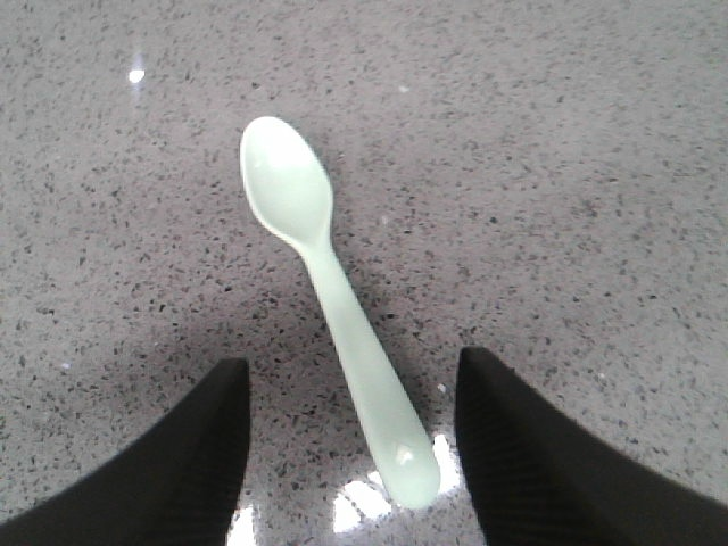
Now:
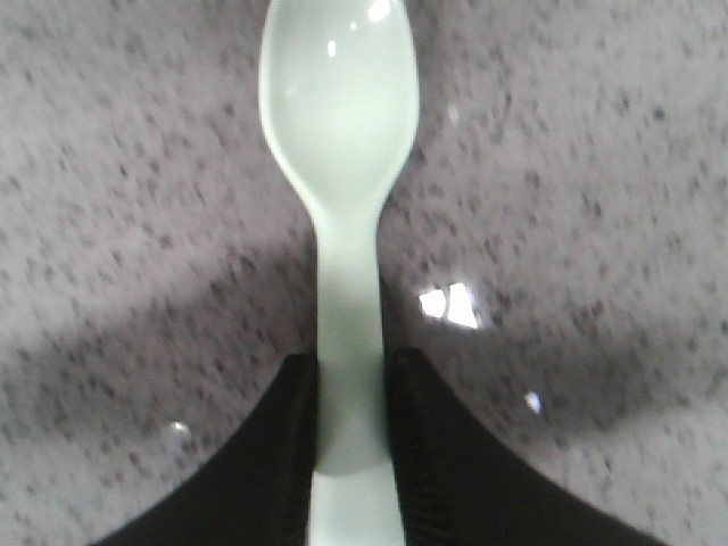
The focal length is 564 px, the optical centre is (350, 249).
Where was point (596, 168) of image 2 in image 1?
[472, 247]
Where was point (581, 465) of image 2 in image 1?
hidden
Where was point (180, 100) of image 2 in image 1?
[236, 209]
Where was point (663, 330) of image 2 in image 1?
[521, 341]
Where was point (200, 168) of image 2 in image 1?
[245, 246]
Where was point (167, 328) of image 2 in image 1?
[221, 340]
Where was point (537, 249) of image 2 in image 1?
[442, 292]
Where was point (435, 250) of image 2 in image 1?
[382, 292]
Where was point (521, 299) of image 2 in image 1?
[434, 322]
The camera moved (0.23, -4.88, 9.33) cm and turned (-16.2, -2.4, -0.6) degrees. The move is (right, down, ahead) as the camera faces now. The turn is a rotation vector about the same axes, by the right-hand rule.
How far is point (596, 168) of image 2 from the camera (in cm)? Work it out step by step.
Same point in image 1: (472, 247)
Lens distortion: small
Corrected for the turn = (472, 247) rotated by (16.2, 2.4, 0.6) degrees = (504, 84)
Disparity in x = 504 - 596 = -92 px
Pixels from centre = 504 - 350 = 154 px
Depth = (focal length × move right - pixels from centre × move ahead) / disparity = (564 × 0.23 - 154 × 9.33) / (-92) = (129.72 - 1436.82) / (-92) = -1307.1 / (-92) = 14.2 cm
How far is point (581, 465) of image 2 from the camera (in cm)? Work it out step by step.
Same point in image 1: hidden, so can't triangulate
Estimated depth ≈ 14.8 cm
